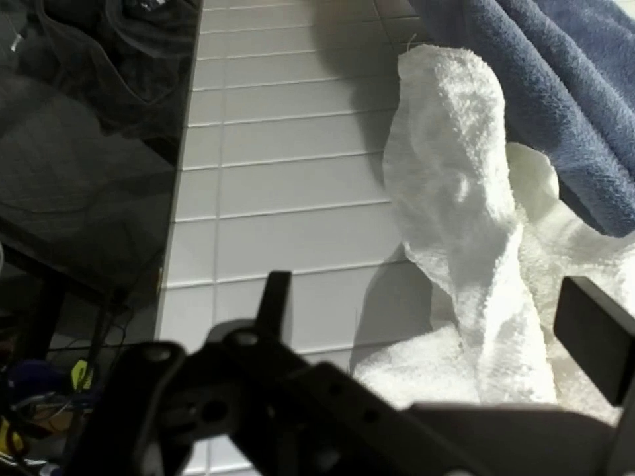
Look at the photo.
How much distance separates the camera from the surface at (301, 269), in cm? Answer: About 38.8 cm.
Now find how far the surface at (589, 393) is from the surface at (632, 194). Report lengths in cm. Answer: About 13.6 cm.
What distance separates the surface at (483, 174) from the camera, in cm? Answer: About 22.7 cm.
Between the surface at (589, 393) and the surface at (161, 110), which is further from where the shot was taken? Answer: The surface at (161, 110).
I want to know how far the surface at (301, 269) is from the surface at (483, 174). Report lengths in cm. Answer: About 19.3 cm.
